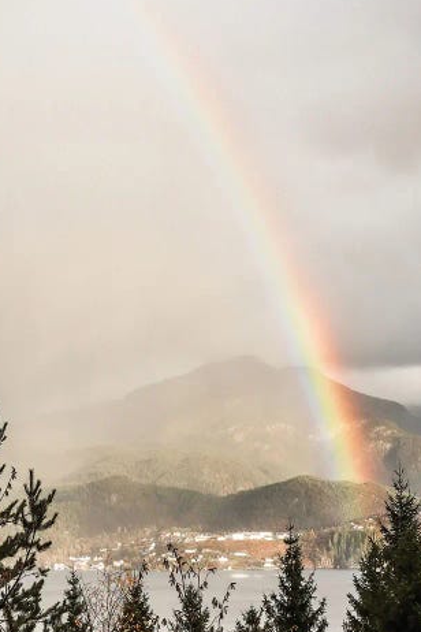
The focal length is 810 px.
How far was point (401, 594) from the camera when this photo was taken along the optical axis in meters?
22.6

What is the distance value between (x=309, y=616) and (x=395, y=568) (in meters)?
6.20

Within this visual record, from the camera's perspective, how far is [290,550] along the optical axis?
104 ft

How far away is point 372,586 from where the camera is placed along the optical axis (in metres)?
29.2

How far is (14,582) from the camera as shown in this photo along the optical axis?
7.23 metres

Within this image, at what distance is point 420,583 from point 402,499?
1019cm

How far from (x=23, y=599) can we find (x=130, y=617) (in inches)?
688

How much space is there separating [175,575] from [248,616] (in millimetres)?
24099

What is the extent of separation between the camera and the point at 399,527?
31840mm

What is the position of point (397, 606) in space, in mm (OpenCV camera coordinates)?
(5201, 8123, 22862)

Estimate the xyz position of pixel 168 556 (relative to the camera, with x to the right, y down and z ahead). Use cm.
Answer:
(-41, 234, 791)

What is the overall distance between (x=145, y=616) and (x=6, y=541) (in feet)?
41.4

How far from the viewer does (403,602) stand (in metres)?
22.8

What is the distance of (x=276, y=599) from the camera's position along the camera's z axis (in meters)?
30.3

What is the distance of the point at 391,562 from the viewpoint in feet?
84.4

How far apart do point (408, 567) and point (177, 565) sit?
18348 mm

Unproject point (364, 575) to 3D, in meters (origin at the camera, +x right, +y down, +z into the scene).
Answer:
(5.76, 9.73, 30.66)

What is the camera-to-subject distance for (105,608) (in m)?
7.43
